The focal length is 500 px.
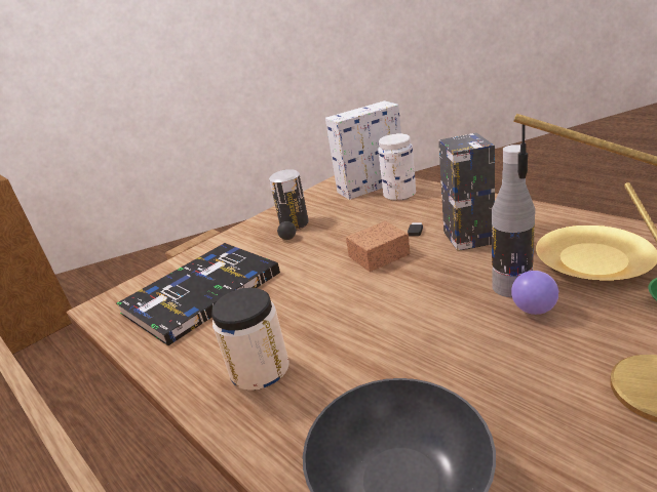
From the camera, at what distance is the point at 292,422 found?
630 mm

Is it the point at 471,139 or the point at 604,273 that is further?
the point at 471,139

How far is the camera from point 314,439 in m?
0.543

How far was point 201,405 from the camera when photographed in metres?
0.681

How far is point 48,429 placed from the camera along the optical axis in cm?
50.8

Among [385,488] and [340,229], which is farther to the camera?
[340,229]

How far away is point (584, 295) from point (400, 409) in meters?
0.363

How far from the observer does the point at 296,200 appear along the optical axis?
107.3cm

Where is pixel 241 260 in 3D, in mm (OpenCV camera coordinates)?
(-169, 29, 976)

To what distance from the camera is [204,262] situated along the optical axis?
39.10 inches

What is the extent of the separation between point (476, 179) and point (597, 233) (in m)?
0.235

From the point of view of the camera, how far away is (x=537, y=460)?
1.742 feet

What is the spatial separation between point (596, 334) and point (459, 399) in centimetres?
26.0

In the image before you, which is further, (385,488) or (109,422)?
(109,422)

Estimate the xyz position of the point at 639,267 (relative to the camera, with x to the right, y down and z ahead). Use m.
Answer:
(0.480, 0.032, 0.776)

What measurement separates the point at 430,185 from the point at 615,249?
46.2 cm

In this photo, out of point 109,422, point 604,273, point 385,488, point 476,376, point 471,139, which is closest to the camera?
point 385,488

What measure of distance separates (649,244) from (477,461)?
52.7cm

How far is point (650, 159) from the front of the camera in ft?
1.513

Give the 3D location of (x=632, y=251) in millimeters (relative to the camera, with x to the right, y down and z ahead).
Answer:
(497, 9, 820)

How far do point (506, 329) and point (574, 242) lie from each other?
0.879 feet

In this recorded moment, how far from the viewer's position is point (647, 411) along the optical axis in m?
0.548

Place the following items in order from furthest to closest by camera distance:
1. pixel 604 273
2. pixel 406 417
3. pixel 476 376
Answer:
pixel 604 273, pixel 476 376, pixel 406 417
